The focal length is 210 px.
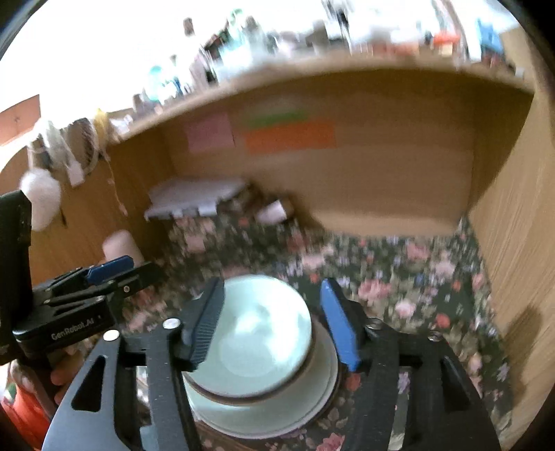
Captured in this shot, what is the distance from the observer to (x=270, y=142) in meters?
0.450

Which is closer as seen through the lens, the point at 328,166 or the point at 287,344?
the point at 287,344

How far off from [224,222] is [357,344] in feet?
1.319

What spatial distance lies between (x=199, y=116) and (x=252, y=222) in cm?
31.4

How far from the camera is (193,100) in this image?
0.760 ft

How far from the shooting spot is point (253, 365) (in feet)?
0.663

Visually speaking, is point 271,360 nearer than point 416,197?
Yes

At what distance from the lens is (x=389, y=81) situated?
0.285 meters

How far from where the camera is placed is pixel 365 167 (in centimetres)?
40.0

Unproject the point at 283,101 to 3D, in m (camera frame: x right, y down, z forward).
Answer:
(0.025, -0.266, 0.388)

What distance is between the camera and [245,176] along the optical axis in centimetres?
51.9

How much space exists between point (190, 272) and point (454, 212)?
61.9 cm

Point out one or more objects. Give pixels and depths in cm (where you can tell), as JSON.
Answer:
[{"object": "plate", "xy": [271, 416]}, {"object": "bowl", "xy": [257, 343], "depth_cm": 22.6}]

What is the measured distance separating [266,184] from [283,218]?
0.104 metres

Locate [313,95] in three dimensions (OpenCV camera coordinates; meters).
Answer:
(0.082, -0.266, 0.360)

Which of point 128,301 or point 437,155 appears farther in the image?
point 128,301

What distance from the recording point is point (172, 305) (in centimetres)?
37.0

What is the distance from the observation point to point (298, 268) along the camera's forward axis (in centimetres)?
41.2
